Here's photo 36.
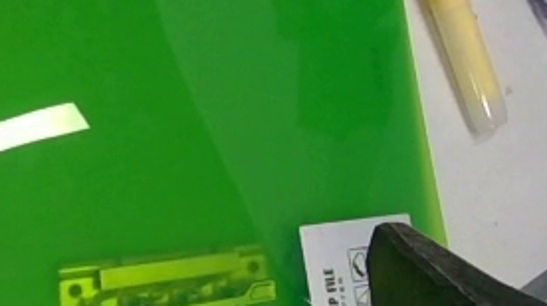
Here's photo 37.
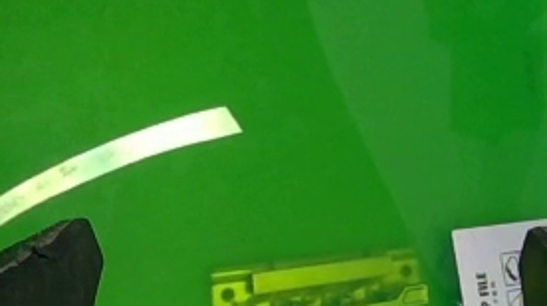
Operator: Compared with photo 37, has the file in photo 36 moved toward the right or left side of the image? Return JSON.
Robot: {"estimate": "left"}
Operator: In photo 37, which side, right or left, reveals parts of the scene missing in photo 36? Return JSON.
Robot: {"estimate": "left"}
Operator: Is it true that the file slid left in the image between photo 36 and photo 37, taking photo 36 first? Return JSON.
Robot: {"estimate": "no"}
